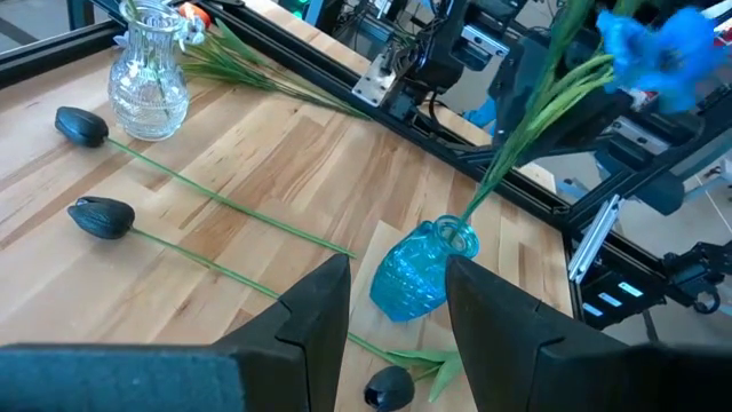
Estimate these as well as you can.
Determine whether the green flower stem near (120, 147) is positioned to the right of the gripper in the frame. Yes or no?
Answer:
no
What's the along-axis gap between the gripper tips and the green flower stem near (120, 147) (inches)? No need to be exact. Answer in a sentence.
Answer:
Depth-wise, along the approach, the green flower stem near (120, 147) lies in front of the fingers by 11 in.
